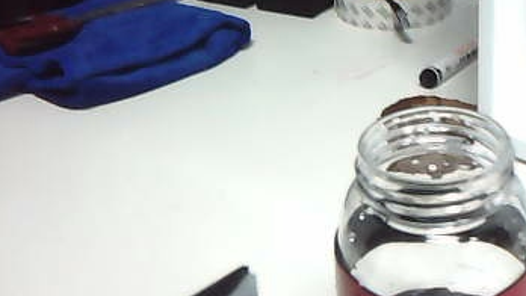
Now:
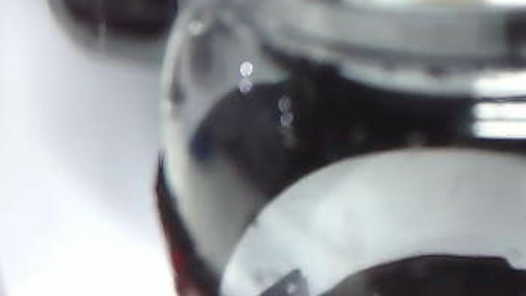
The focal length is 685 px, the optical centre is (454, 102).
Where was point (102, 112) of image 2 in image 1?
out of view
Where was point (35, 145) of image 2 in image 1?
out of view
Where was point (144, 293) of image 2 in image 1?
out of view
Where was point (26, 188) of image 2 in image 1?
[524, 29]
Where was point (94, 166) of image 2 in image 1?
out of view
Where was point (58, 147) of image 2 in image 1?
out of view
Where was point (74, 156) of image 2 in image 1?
out of view
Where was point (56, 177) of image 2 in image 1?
out of view
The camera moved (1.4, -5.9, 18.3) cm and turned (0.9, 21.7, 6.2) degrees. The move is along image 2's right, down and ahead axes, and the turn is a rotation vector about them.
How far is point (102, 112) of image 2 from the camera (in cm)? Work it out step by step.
Same point in image 1: out of view, so can't triangulate
Depth ≈ 21.8 cm
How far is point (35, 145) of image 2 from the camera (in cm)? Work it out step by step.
Same point in image 1: out of view, so can't triangulate
Depth ≈ 20.9 cm
